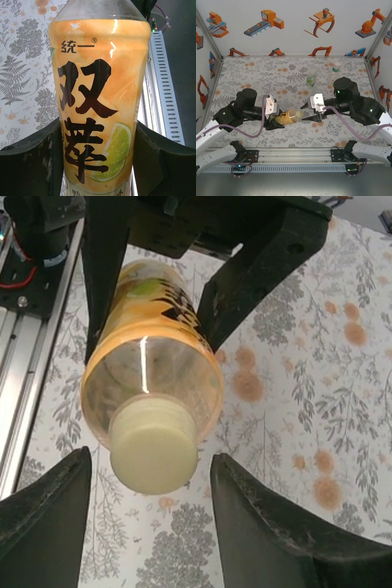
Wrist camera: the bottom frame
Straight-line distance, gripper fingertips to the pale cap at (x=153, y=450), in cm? 1.0cm
